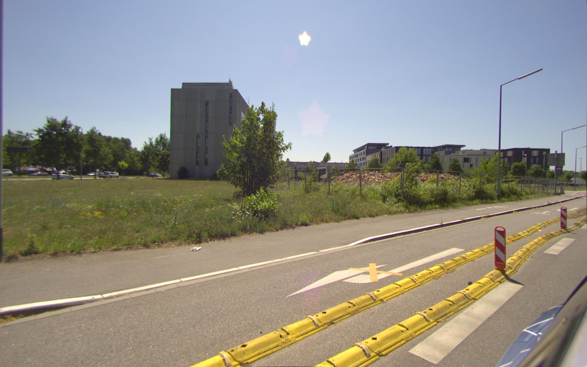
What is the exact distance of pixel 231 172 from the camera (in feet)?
55.3

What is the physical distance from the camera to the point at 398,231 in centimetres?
854

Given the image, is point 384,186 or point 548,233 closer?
point 548,233

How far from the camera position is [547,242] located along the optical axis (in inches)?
295

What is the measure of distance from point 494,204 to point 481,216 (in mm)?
7864

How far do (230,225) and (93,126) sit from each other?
66.7 metres

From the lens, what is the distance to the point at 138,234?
680 centimetres

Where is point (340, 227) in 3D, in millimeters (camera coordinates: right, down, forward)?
(1511, 1362, 9081)

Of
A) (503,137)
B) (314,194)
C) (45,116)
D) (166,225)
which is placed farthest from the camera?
(45,116)

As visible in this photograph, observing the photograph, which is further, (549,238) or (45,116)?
(45,116)

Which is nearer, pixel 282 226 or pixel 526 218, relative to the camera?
pixel 282 226

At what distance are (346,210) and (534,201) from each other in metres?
20.8

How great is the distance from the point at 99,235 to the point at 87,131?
216 feet

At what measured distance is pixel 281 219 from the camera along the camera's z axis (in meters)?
8.85

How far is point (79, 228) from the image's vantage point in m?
7.00

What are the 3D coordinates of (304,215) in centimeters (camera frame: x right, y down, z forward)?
(48, 110, 978)

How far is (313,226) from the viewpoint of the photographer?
913cm

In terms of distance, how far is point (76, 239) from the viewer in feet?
20.3

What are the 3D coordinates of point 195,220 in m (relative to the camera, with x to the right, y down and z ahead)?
(-2.45, 1.01, 7.91)

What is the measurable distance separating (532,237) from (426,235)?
2.74 metres

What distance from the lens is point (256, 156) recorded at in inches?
645

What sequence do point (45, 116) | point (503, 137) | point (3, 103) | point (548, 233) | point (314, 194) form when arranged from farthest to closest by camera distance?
point (45, 116), point (503, 137), point (314, 194), point (548, 233), point (3, 103)

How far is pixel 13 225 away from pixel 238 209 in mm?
5406
